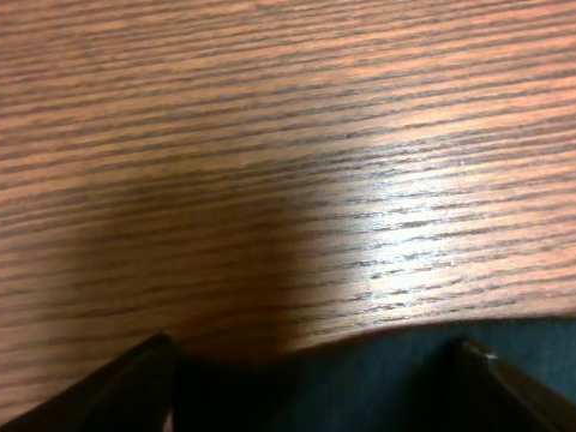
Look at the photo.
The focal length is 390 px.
is the spot at (x=280, y=220) further away than 6 centimetres from cam
Write 1 for yes and 0 for no.
Answer:
1
Work out how far the spot at (x=41, y=84) is from the camera's viewpoint. [centimeters] Digits only.
Answer:
10.8
What's the spatial distance between the spot at (x=41, y=84) and the spot at (x=280, y=220)? [centimeters] Digits only.
Answer:
7.3
Depth to the spot at (x=172, y=243), please. [centimeters] Digits only.
Answer:
10.3
Under 7 centimetres from the camera, the spot at (x=399, y=239)? Write 1 for yes and 0 for no.
Answer:
0
